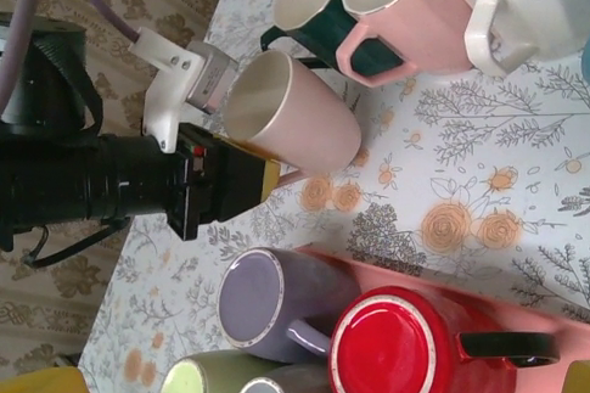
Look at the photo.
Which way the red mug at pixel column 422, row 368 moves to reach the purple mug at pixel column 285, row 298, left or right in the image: left.
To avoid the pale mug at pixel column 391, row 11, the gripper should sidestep left.
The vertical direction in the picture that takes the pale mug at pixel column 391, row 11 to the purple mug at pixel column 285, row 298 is down.
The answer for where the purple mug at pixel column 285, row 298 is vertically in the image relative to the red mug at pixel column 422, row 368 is up.
